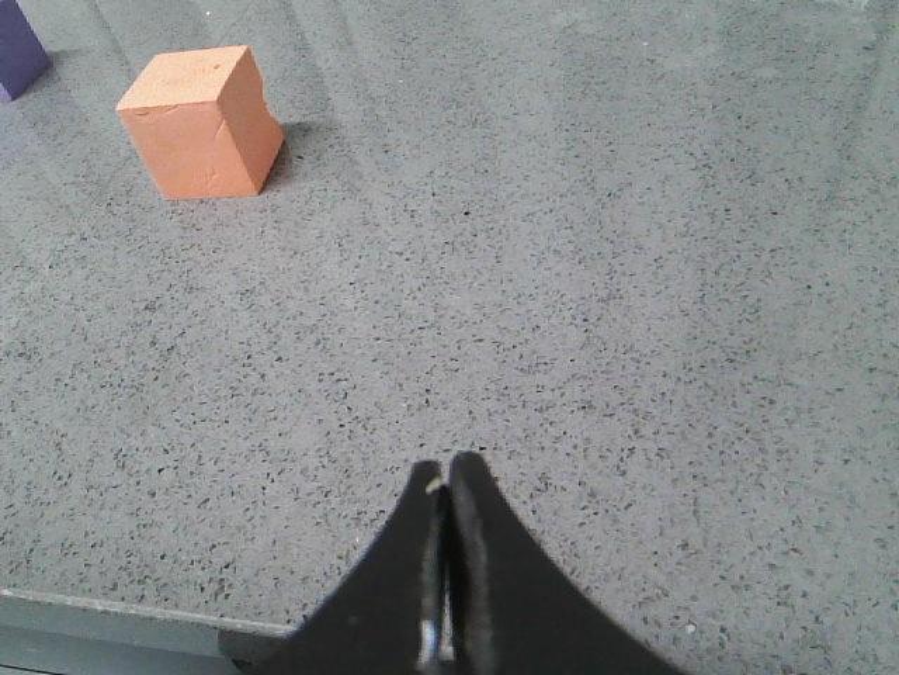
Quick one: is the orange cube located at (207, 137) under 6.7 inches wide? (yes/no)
Yes.
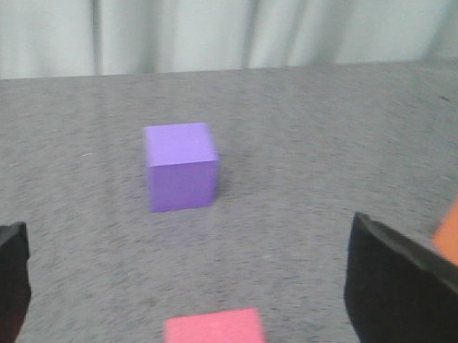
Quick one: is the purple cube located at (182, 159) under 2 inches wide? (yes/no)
No.
